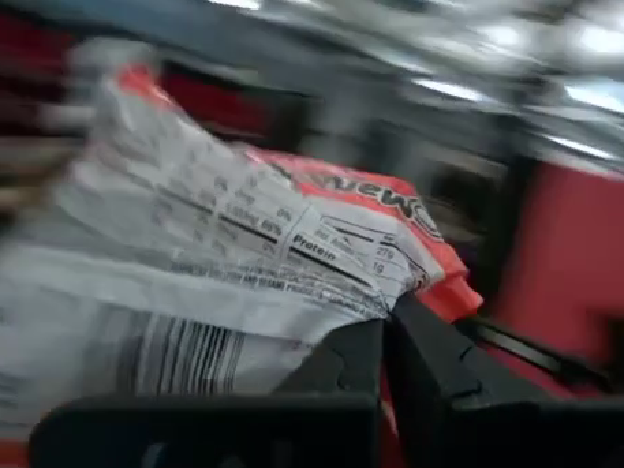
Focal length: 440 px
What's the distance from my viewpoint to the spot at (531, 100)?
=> 3.74 m.
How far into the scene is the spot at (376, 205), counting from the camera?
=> 0.11 m.
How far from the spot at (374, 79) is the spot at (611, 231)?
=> 2.70 m.
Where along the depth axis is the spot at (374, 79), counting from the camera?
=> 4.22 m.
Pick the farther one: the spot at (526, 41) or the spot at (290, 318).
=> The spot at (526, 41).
